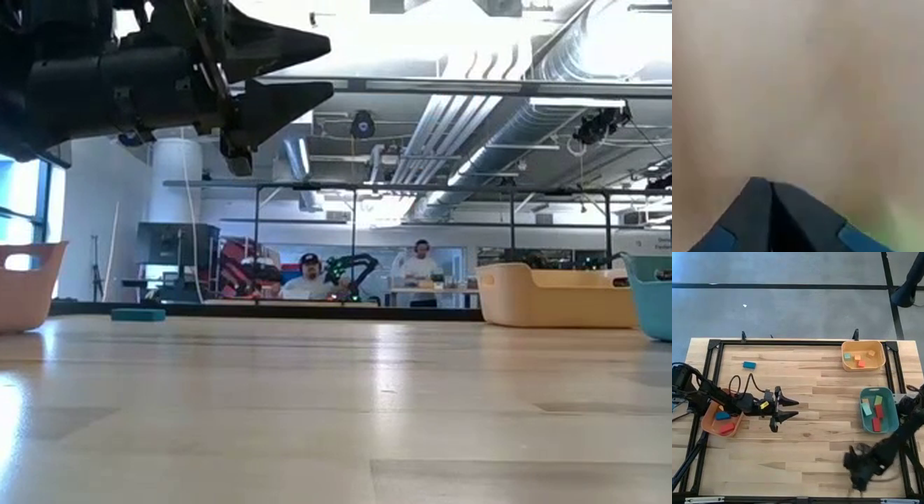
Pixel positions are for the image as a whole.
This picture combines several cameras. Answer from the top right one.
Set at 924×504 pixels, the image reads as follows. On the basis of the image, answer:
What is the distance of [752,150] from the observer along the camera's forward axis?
10.4cm

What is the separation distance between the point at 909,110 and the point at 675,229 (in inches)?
2.87

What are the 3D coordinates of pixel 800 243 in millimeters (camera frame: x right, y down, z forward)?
(0, 22, 73)

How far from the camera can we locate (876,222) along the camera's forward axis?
4.21 inches

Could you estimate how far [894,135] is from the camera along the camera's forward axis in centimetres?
10.4

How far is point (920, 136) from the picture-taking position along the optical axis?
104 millimetres

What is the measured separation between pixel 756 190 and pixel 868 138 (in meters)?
0.033

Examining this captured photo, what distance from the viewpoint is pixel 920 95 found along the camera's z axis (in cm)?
10.2

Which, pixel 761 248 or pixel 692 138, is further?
pixel 692 138

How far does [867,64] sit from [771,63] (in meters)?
0.025

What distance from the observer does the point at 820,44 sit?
0.329 ft

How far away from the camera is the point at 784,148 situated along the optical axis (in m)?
0.104

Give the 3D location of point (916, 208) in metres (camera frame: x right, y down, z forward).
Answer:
(0.031, 0.022, 0.107)

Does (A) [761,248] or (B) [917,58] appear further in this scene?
(B) [917,58]

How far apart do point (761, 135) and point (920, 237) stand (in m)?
0.051

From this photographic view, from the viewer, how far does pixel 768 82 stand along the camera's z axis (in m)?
0.102

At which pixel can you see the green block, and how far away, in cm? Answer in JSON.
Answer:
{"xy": [894, 224], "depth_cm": 10.7}
